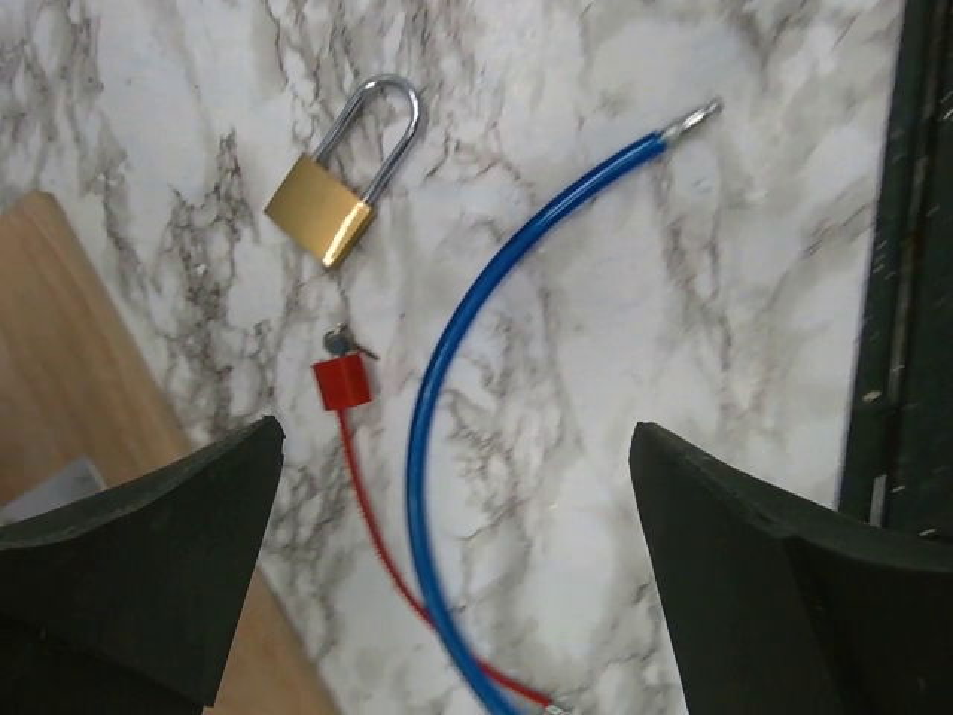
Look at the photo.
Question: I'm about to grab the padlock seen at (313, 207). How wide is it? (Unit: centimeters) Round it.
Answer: Around 5cm, I'd say.

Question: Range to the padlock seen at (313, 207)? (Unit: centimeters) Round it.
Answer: 35cm from the camera.

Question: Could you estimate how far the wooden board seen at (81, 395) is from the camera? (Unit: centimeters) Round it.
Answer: 40cm.

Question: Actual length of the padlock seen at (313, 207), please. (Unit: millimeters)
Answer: About 115mm, I think.

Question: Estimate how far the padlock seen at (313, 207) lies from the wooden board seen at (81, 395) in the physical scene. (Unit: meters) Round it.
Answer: They're about 0.22m apart.

